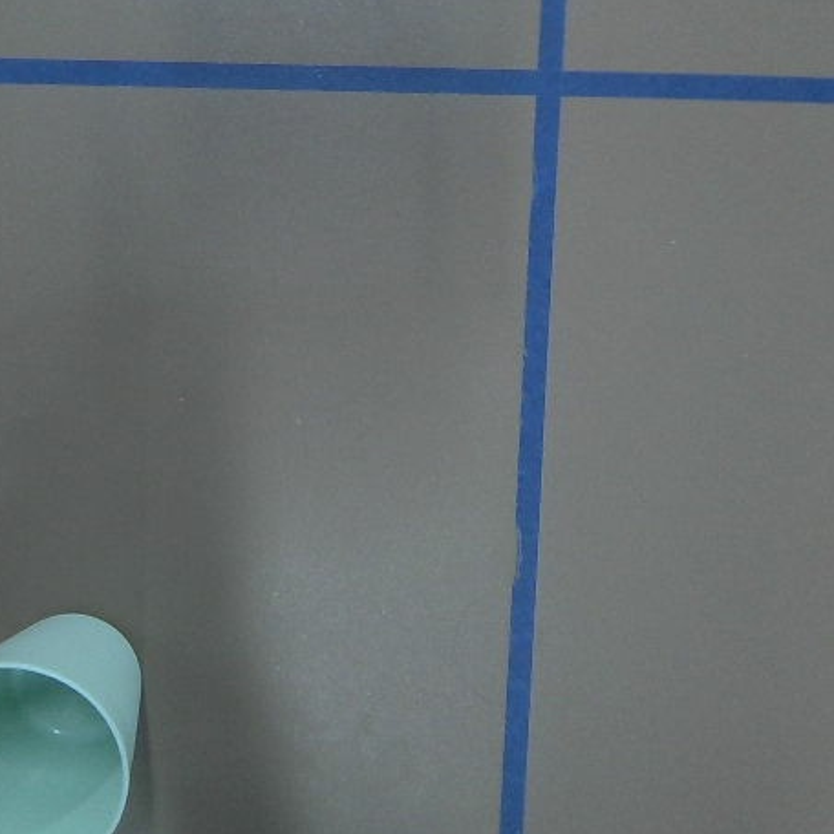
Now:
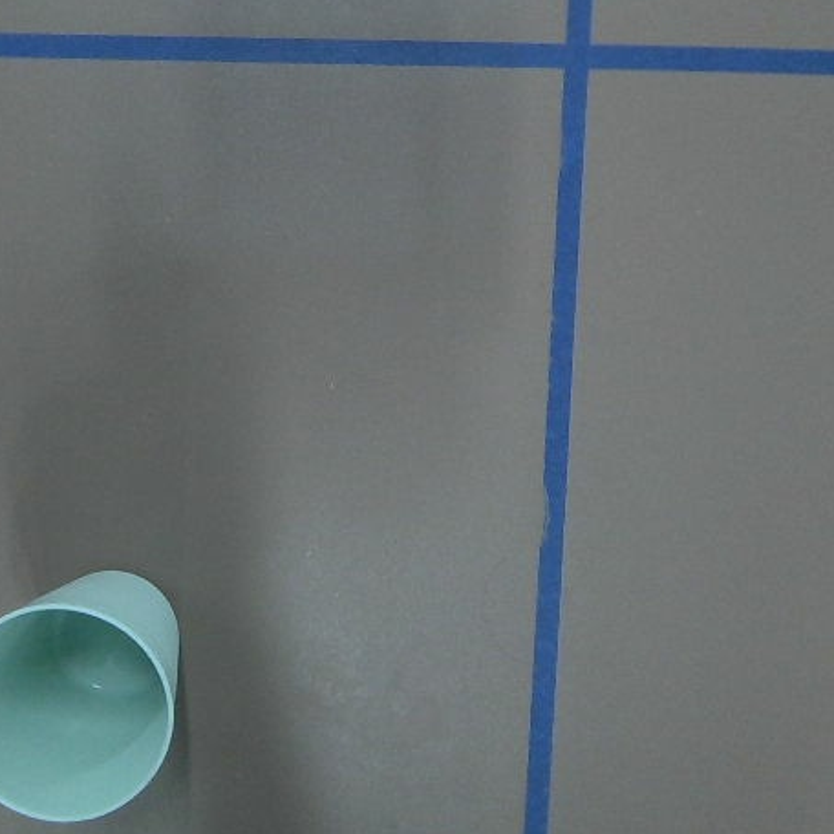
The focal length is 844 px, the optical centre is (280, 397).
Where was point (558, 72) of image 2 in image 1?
[530, 99]
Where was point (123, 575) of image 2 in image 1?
[84, 620]
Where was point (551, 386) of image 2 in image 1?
[523, 421]
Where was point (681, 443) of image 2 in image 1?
[655, 478]
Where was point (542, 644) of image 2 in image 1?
[515, 684]
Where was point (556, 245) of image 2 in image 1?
[528, 277]
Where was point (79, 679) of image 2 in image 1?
[38, 724]
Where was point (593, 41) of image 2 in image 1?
[565, 68]
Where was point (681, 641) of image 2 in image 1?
[656, 680]
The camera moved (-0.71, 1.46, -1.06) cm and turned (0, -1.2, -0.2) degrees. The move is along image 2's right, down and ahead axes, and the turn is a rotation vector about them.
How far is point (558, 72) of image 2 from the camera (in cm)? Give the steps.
Match in image 1: (530, 99)
Lens distortion: small
Without the rotation = (530, 99) rotated by (0, 1.2, 0.2) degrees = (550, 98)
Parallax in y = 98 − 72 = 26 px
Pixels from centre = 98 − 397 = -299 px
Depth = (focal length × move down − pixels from centre × move ahead) ÷ parallax = (844 × 1.46 − (-299) × (-1.06)) ÷ 26 = (1232.24 − 316.94) ÷ 26 = 915.3 ÷ 26 = 35.2 cm
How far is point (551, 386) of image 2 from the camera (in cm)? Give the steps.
Match in image 1: (523, 421)
Lens distortion: small
Without the rotation = (523, 421) rotated by (0, 1.2, 0.2) degrees = (542, 422)
Parallax in y = 422 − 386 = 36 px
Pixels from centre = 422 − 397 = 25 px
Depth = (focal length × move down − pixels from centre × move ahead) ÷ parallax = (844 × 1.46 − 25 × (-1.06)) ÷ 36 = (1232.24 − (-26.5)) ÷ 36 = 1258.74 ÷ 36 = 35.0 cm
